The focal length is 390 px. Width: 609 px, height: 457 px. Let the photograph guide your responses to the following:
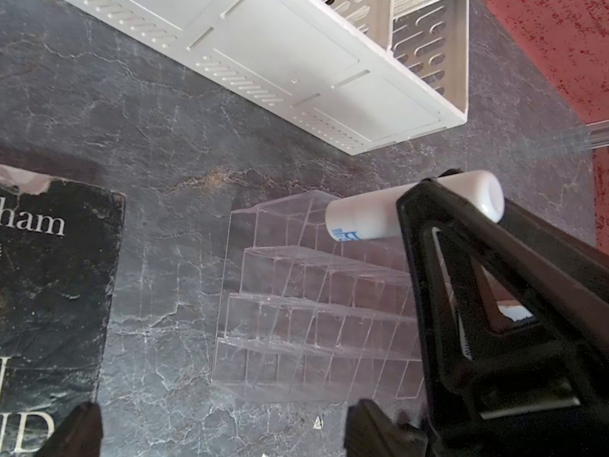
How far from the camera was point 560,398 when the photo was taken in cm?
12.7

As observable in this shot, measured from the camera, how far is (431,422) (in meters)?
0.151

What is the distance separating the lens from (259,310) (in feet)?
0.822

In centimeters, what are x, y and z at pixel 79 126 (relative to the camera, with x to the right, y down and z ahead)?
(-11.3, -4.8, 17.6)

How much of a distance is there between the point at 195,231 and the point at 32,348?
100 mm

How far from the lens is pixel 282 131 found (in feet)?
0.906

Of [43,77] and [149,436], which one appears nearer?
[43,77]

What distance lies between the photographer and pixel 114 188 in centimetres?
18.8

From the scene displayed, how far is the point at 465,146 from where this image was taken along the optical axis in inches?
18.43

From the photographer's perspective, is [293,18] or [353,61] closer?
[293,18]

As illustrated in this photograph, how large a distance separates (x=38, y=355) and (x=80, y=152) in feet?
0.296

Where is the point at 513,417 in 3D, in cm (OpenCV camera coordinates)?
(5.8, 5.0, 13.3)

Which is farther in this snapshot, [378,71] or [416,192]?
[378,71]

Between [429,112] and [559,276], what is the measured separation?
148 millimetres

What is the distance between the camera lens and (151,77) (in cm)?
20.6

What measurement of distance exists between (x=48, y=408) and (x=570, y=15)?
72.2 cm

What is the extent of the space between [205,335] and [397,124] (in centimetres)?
17.7

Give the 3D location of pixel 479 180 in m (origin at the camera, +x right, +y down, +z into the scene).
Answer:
(0.058, -0.016, 0.151)

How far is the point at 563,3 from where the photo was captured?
58.1 centimetres

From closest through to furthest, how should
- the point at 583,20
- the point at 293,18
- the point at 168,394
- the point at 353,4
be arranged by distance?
the point at 293,18 → the point at 168,394 → the point at 353,4 → the point at 583,20

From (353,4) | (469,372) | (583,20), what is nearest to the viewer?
(469,372)

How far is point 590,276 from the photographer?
15.5cm
